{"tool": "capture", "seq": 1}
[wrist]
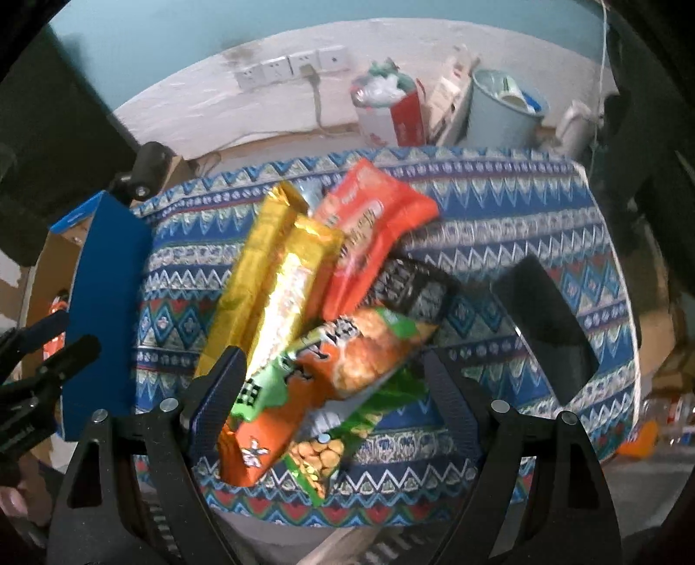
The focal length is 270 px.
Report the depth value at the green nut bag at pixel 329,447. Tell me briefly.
Approximately 16.8 cm.

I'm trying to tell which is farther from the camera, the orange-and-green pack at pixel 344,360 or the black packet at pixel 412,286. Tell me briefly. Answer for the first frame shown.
the black packet

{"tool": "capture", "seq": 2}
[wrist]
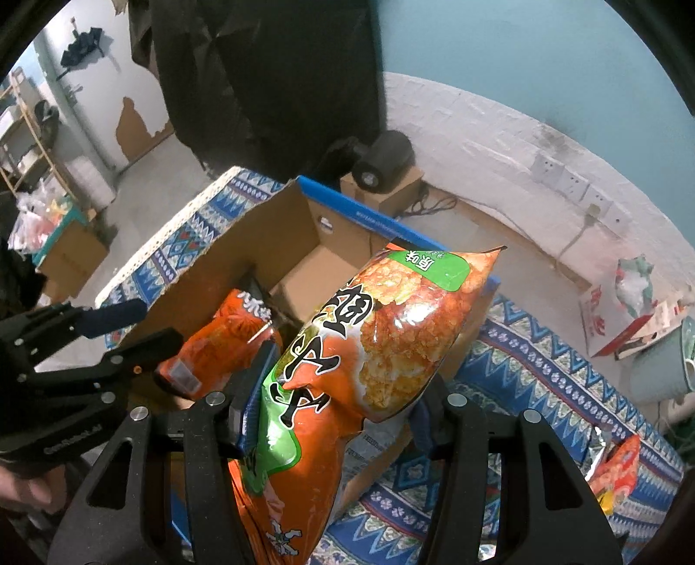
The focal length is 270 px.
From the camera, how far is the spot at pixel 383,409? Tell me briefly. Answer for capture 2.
About 7.9 cm.

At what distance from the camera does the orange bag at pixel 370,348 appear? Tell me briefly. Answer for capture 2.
I'd estimate 8.2 cm.

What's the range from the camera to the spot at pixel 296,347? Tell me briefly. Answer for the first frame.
Maybe 15.2 cm.

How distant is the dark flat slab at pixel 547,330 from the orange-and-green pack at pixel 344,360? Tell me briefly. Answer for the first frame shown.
approx 21.8 cm

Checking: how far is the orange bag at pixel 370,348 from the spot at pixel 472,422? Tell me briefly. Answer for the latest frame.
Straight line: 4.0 cm.

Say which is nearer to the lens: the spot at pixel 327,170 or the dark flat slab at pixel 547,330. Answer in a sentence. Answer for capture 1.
The dark flat slab at pixel 547,330 is the nearer one.

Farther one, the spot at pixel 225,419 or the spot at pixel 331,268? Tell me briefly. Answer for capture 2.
The spot at pixel 331,268 is further away.

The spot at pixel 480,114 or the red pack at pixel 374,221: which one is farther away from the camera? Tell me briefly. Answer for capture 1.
The spot at pixel 480,114, I'd say.

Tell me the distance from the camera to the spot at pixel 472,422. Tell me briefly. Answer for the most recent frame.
I'd estimate 6.3 cm.

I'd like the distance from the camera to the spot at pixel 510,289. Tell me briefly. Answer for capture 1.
The depth is 23.2 cm.

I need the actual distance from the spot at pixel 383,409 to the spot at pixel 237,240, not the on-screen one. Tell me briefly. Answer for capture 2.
I get 22.5 cm.

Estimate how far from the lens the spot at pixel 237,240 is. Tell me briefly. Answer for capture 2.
It's roughly 25.4 cm from the lens.

